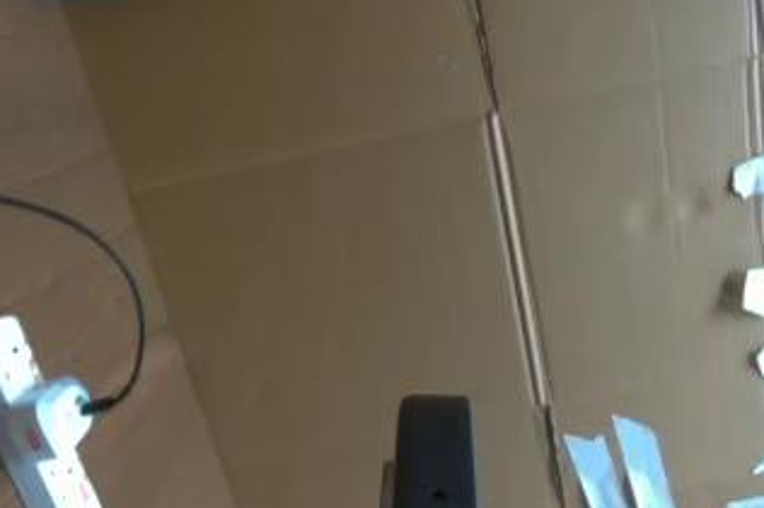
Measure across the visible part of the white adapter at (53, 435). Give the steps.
True span: about 6.7 cm
Endpoints: (4, 459), (89, 418)
Span in pixels = sqrt((89 - 4)^2 + (459 - 418)^2) = 94 px
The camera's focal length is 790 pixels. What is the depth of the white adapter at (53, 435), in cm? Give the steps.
Depth = focal length * true span / span in pixels = 790 * 6.7 / 94 = 56.3 cm
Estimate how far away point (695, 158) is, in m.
0.911
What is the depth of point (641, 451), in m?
1.052
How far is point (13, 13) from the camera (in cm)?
74.1
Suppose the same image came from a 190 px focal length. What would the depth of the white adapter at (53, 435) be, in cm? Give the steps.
Depth = focal length * true span / span in pixels = 190 * 6.7 / 94 = 13.5 cm
